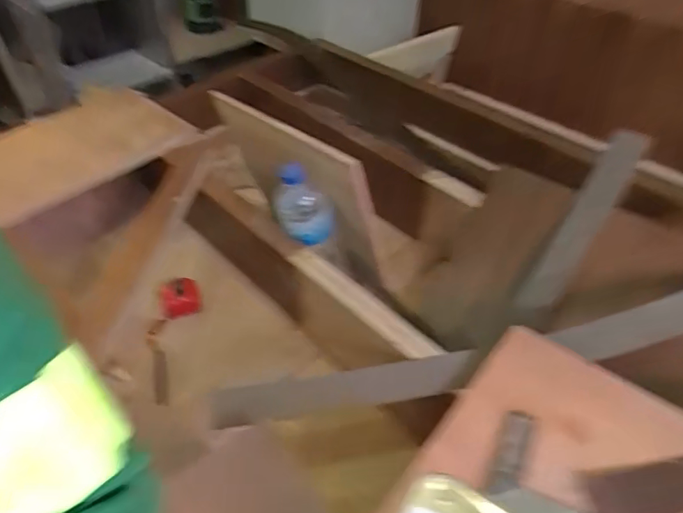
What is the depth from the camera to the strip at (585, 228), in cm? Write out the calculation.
Edges: (637, 132), (529, 309)
True size across the view ≈ 28.6 cm
Size in pixels = √((637 - 529)² + (309 - 132)²) = 207 px
Focal length ≈ 500 px
Depth = focal length · true size / size in pixels = 500 · 28.6 / 207 = 69.1 cm
